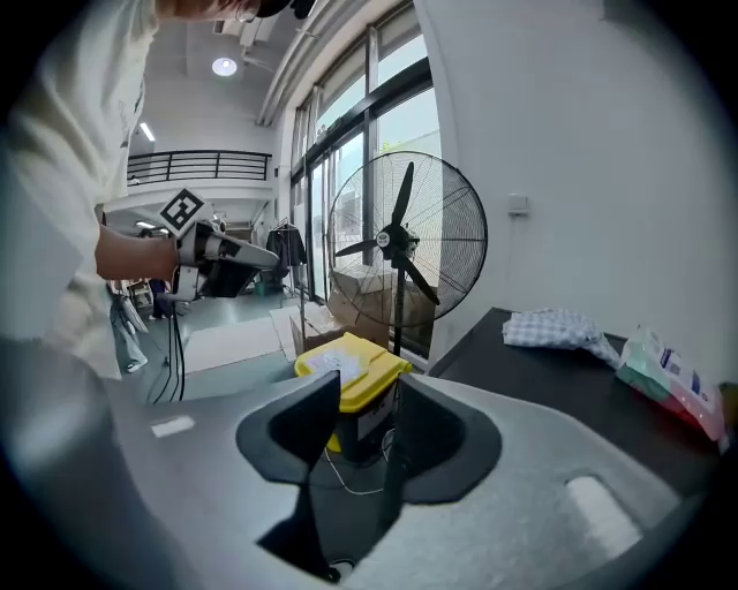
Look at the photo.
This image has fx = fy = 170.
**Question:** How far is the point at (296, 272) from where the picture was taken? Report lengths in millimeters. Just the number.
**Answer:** 3307

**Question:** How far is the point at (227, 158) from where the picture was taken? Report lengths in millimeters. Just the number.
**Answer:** 2634

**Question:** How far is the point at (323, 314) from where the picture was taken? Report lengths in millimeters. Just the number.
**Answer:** 1338

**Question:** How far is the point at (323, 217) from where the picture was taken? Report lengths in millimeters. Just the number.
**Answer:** 2237

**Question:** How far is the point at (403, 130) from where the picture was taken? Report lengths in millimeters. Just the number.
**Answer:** 1187

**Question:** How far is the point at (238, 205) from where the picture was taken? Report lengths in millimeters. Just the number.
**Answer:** 3442

